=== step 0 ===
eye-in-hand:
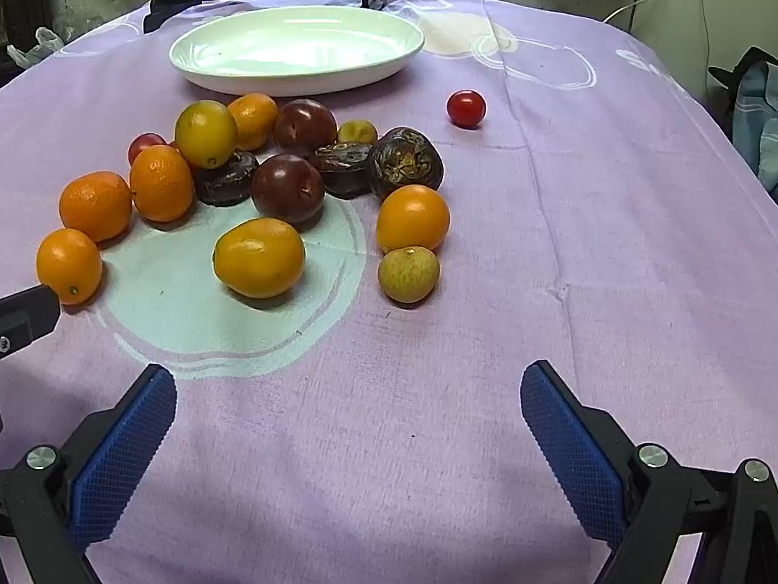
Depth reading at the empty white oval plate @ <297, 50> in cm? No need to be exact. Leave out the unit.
43
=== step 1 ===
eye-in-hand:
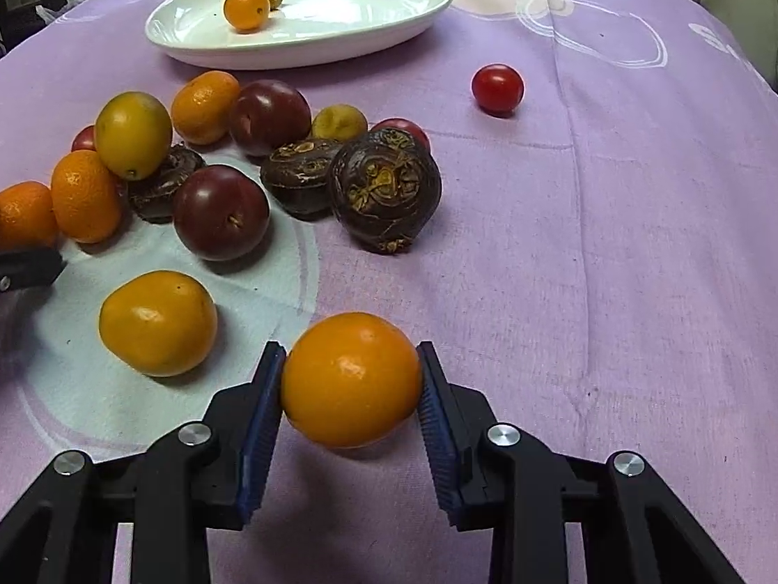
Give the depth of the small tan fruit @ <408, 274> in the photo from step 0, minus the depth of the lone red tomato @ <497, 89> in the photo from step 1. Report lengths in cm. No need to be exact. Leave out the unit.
-4
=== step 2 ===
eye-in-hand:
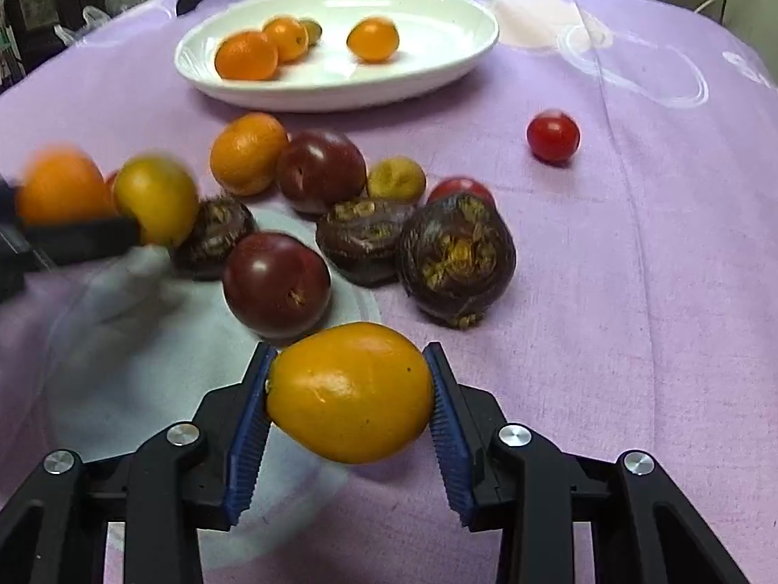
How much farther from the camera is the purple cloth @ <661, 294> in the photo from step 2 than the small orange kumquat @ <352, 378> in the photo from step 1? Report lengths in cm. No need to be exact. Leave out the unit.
6
